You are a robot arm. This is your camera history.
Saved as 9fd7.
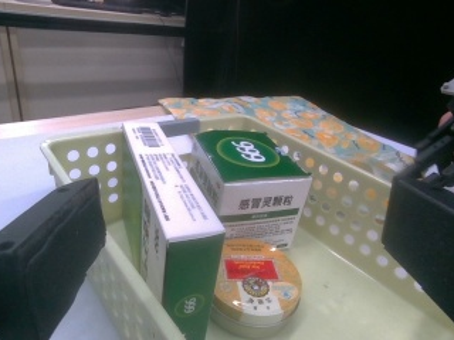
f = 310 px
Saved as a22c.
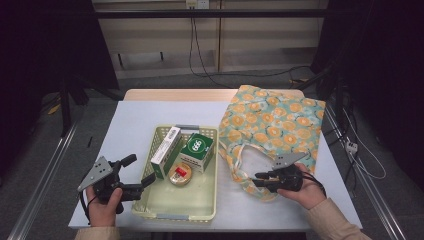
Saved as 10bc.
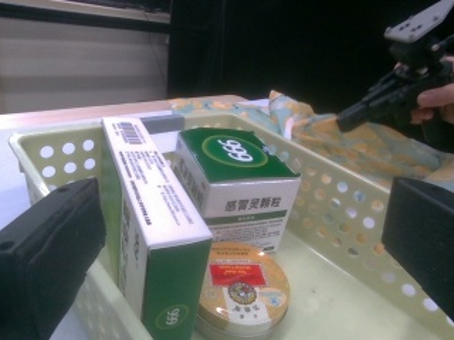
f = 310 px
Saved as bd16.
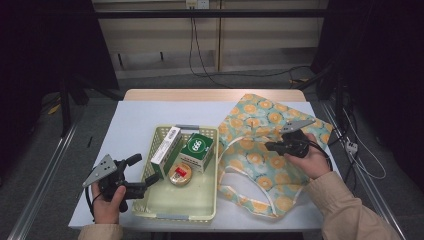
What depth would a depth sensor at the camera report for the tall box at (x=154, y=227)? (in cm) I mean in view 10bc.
12.7 cm from the camera.

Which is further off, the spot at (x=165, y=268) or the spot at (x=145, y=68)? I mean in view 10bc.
The spot at (x=145, y=68) lies farther out.

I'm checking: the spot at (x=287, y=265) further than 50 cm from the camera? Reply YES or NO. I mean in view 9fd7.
NO

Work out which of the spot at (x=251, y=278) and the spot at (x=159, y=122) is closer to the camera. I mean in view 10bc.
The spot at (x=251, y=278), by the look of it.

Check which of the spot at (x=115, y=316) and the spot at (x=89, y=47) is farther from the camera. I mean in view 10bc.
I'd go with the spot at (x=89, y=47).

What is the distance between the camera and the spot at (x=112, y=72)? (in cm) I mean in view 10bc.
Roughly 164.3 cm.

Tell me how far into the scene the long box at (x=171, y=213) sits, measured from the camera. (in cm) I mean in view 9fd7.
About 14.7 cm from the camera.

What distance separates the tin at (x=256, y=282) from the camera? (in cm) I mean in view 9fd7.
It's 20.9 cm away.

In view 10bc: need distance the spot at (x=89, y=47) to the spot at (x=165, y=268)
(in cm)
164.0 cm or so.

